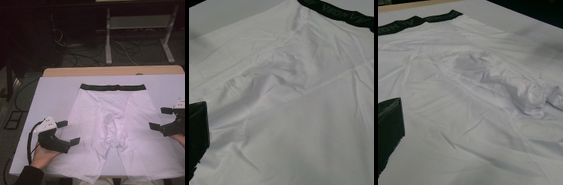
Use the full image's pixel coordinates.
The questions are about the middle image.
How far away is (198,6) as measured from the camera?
517 millimetres

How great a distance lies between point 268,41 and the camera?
0.34 metres

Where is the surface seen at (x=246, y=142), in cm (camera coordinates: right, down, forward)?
(-3.9, 5.5, 21.9)

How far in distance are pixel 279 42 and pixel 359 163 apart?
0.746 ft

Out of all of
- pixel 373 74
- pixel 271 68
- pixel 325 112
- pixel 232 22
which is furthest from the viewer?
pixel 232 22

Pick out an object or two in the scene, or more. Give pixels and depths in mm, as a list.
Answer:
- briefs (320,96): 241 mm

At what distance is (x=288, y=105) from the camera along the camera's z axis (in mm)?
241

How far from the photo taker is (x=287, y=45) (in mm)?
323

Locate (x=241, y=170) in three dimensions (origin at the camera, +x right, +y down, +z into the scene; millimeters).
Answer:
(-40, 78, 200)

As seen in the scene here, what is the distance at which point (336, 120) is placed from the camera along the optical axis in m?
0.22

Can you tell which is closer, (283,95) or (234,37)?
(283,95)

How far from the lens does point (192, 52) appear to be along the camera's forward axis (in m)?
0.37

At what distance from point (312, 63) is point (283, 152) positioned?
0.449ft

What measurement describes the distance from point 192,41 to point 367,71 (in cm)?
32.8

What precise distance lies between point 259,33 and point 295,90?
6.66 inches

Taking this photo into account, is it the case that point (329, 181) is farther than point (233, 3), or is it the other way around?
point (233, 3)

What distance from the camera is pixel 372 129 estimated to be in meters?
0.20

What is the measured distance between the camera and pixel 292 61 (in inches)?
11.56
